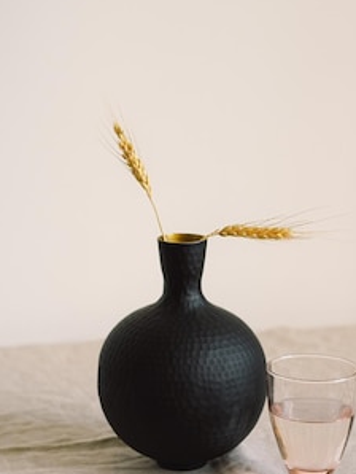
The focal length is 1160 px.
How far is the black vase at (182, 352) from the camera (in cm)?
110.0
